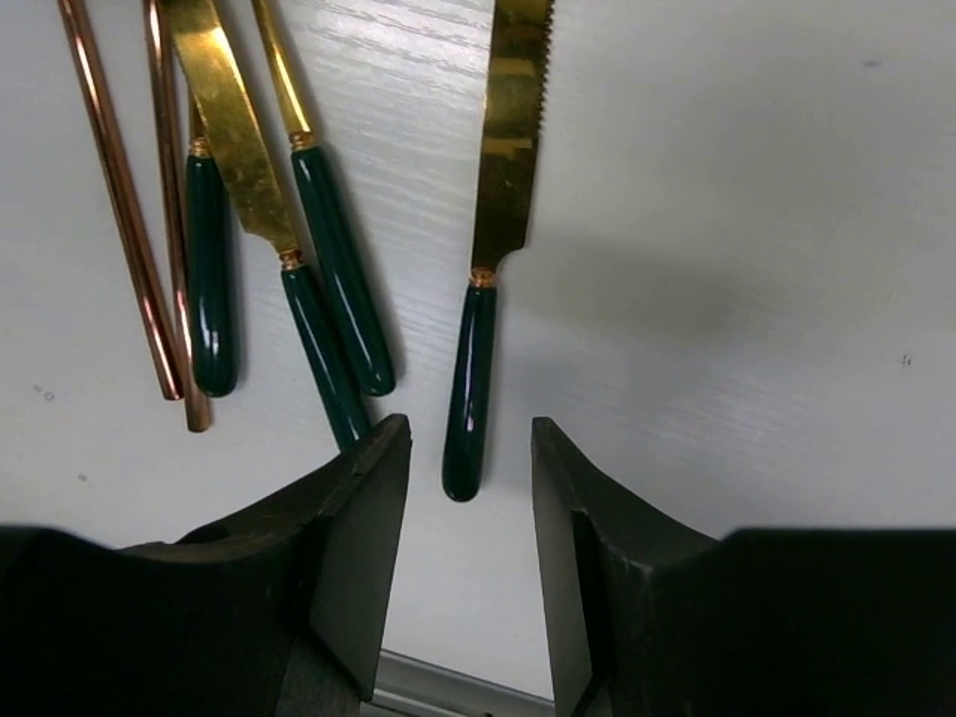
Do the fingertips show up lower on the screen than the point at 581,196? Yes.
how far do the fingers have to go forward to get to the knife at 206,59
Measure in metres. The knife at 206,59 is 0.085 metres ahead.
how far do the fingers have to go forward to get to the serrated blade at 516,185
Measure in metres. The serrated blade at 516,185 is 0.063 metres ahead.
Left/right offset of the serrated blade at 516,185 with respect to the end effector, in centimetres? Probably 1.2 centimetres right.
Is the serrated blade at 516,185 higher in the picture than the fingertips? Yes.
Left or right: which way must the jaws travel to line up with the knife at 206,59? Should be left.
